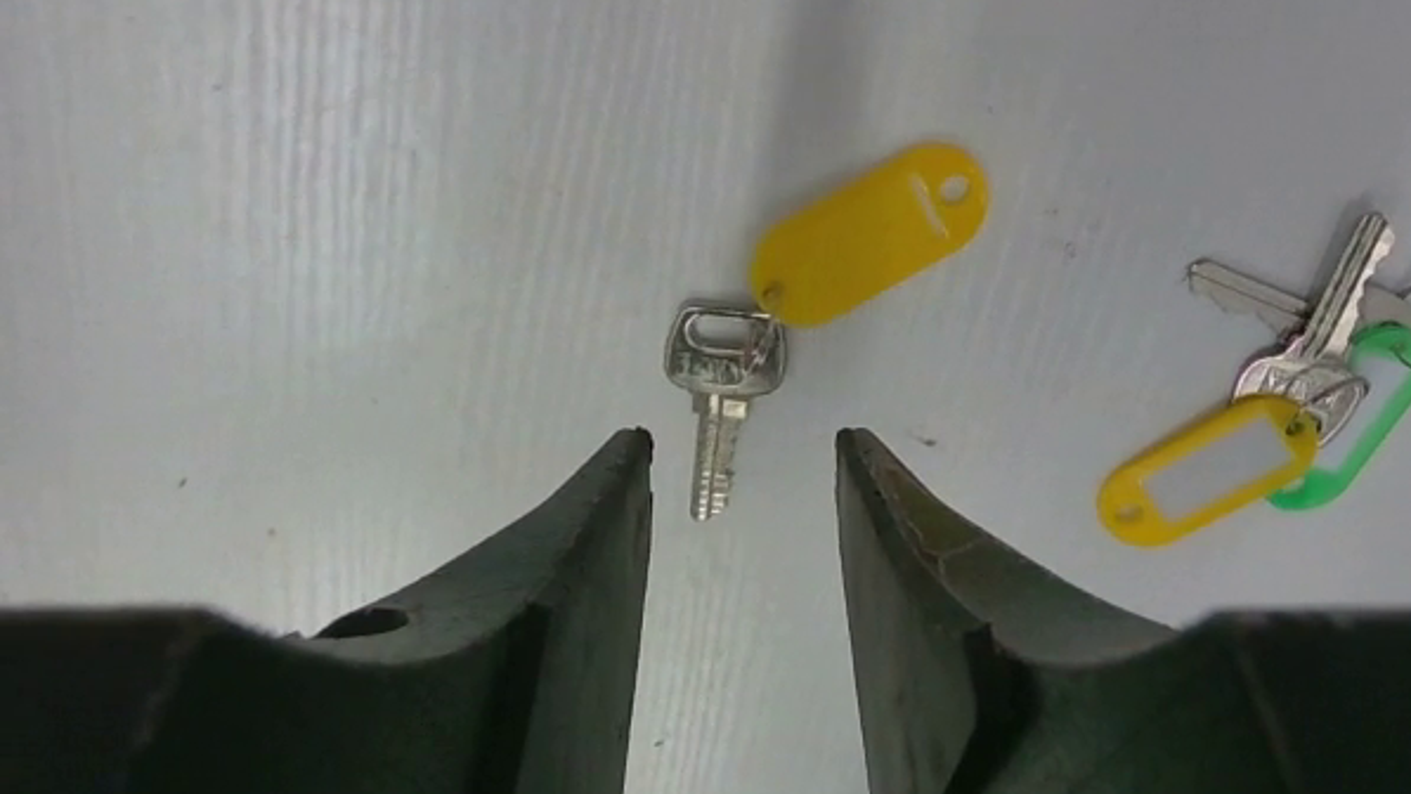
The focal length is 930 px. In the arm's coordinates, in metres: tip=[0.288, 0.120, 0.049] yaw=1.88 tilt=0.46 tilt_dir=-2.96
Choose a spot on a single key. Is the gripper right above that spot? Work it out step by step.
Single key: at (717, 395)
Going straight down, the gripper lands at: (733, 342)
Offset right in the image ≈ -0.003 m
Offset up in the image ≈ -0.012 m
Image right, in the arm's axes = (cos(yaw), sin(yaw)) = (cos(1.88), sin(1.88)) = (-0.304, 0.953)
Image up, in the arm's axes = (-sin(yaw), cos(yaw)) = (-0.953, -0.304)
Move = offset right × image right + offset up × image up = -0.003 × (-0.304, 0.953) + (-0.012) × (-0.953, -0.304) = (0.012, 0.001) m
Goal = tip + move = (0.288, 0.120) + (0.012, 0.001) = (0.300, 0.121) m
Length of the move = √(0.012² + 0.001²) = 0.012 m
Lined up (within 0.02 m)? 0.012 < 0.02, so yes
